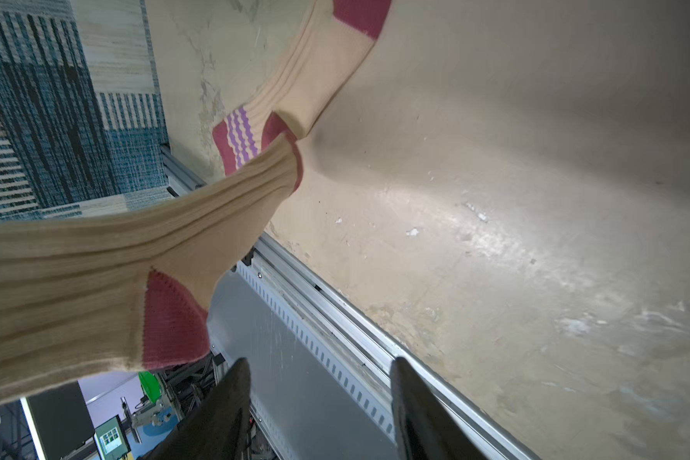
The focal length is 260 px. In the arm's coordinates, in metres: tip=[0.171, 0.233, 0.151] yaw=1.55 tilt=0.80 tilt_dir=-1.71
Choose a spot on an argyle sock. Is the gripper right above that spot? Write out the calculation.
Argyle sock: pixel (333, 41)
Going straight down, the gripper lands at: (462, 249)
Error right in the picture ≈ -0.125 m
Error up in the picture ≈ 0.135 m
Picture right, in the arm's axes = (cos(yaw), sin(yaw)) = (cos(1.55), sin(1.55)) = (0.021, 1.000)
Picture up, in the arm's axes = (-sin(yaw), cos(yaw)) = (-1.000, 0.021)
Move = error right * picture right + error up * picture up = -0.125 * (0.021, 1.000) + 0.135 * (-1.000, 0.021) = (-0.138, -0.122) m
New position = tip + move = (0.171, 0.233) + (-0.138, -0.122) = (0.033, 0.111) m
Length of the move = sqrt((-0.138)^2 + (-0.122)^2) = 0.184 m
Lined up (within 0.02 m)? 0.184 >= 0.02, so no
